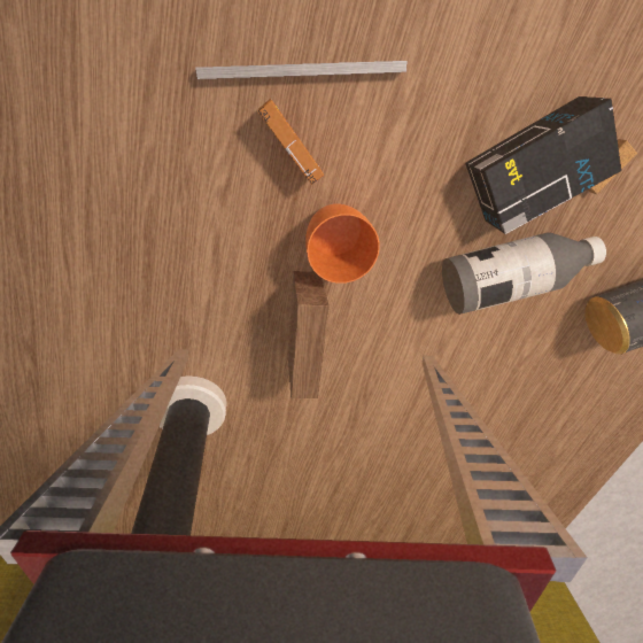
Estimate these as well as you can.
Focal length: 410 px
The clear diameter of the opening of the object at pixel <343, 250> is 6.6 centimeters.
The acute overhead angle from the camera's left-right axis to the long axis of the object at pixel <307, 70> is 2°.
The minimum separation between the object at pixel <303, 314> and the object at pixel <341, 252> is 1.6 centimeters.
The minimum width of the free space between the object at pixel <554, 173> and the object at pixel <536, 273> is 2.0 centimeters.
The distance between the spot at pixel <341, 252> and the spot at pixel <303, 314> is 9.5 centimeters.
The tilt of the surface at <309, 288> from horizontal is 90°.
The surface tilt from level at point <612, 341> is 90°.
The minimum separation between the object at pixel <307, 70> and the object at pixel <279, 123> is 1.7 centimeters.
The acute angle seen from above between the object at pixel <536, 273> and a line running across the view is 13°.
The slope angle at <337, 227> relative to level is 0°.
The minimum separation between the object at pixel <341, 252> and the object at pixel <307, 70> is 11.0 centimeters.
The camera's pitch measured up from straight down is 32°.
